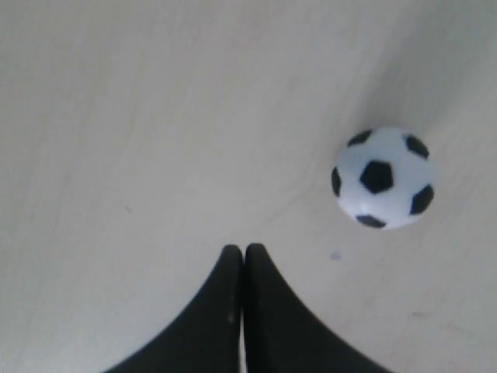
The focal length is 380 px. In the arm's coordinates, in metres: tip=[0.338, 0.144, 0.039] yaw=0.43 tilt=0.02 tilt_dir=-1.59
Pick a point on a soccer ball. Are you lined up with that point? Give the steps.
Soccer ball: at (382, 175)
Going straight down, the gripper lands at: (245, 206)
Offset right in the picture ≈ 0.043 m
Offset up in the picture ≈ 0.029 m
Picture right, in the arm's axes = (cos(yaw), sin(yaw)) = (cos(0.43), sin(0.43)) = (0.909, 0.417)
Picture up, in the arm's axes = (-sin(yaw), cos(yaw)) = (-0.417, 0.909)
Move = offset right * picture right + offset up * picture up = 0.043 * (0.909, 0.417) + 0.029 * (-0.417, 0.909) = (0.027, 0.044) m
Goal = tip + move = (0.338, 0.144) + (0.027, 0.044) = (0.365, 0.188) m
Distance to move = sqrt(0.027^2 + 0.044^2) = 0.052 m
Lined up (within 0.02 m)? 0.052 >= 0.02, so no
